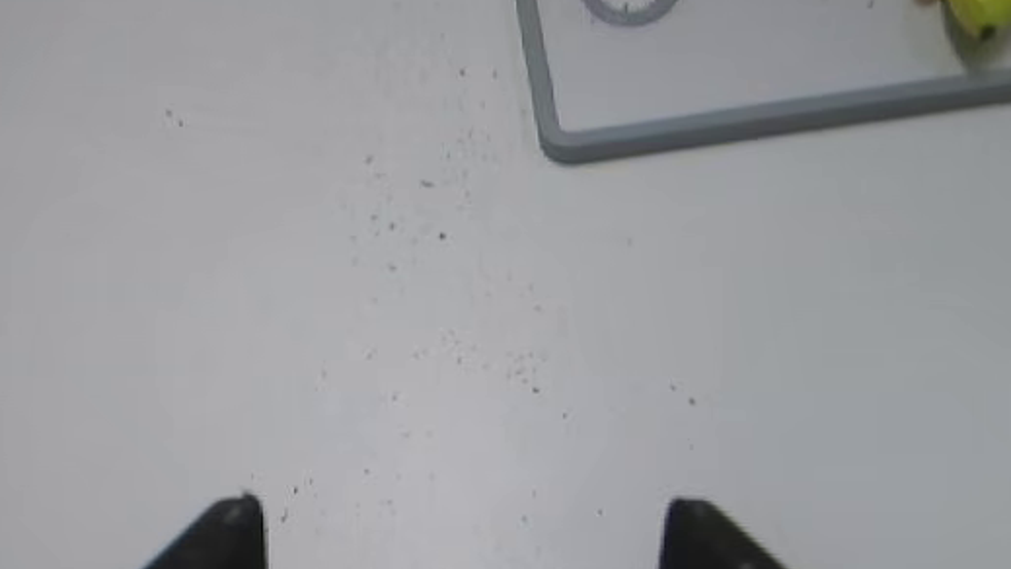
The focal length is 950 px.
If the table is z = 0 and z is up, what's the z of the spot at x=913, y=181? 0.0 cm
